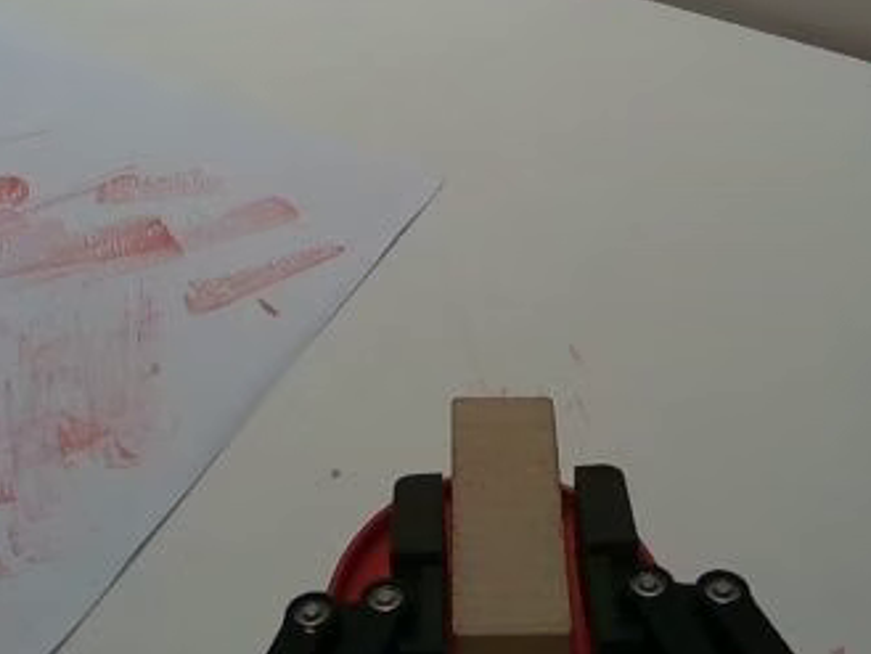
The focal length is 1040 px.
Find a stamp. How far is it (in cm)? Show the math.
Pixel: (506, 546)
Endpoints: (451, 557), (565, 557)
Size in pixels = 565 - 451 = 114 px
Real size ≈ 1.6 cm
Depth = focal length × real size / size in pixels = 1040 × 1.6 / 114 = 14.6 cm
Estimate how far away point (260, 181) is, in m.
0.276
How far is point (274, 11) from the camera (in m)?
0.339
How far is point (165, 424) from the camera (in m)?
0.218
